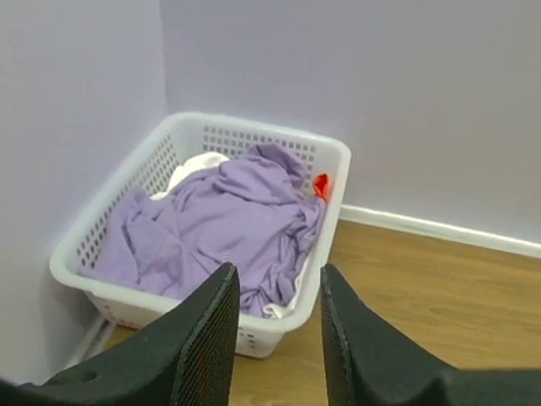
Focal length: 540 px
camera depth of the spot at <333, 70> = 0.68 m
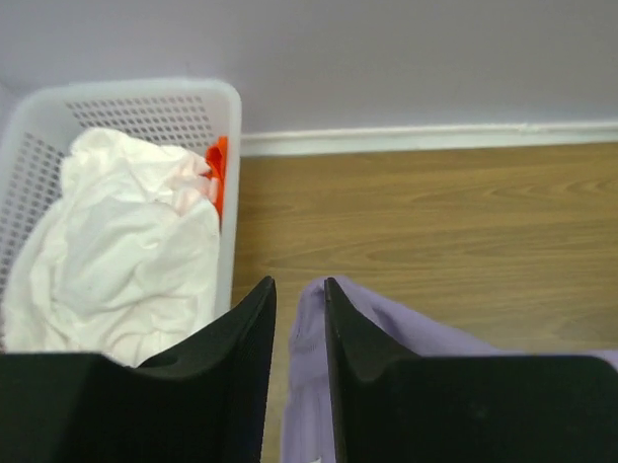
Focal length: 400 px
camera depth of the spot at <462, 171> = 0.50 m
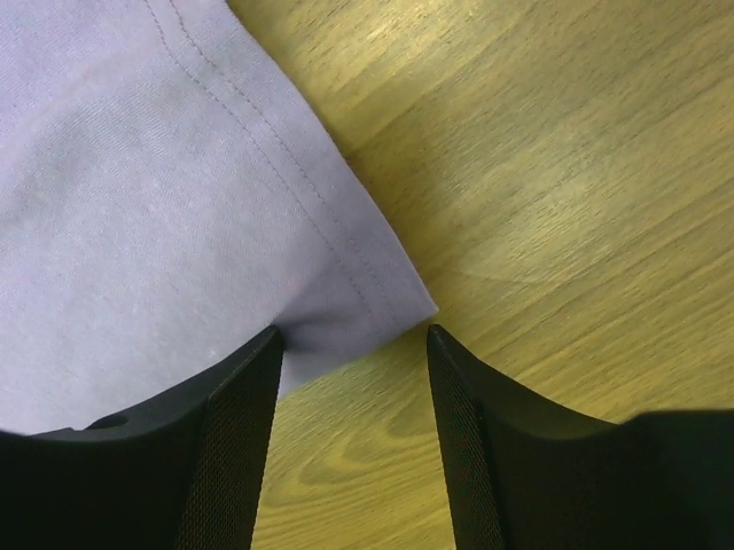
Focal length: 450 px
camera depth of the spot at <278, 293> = 0.15 m
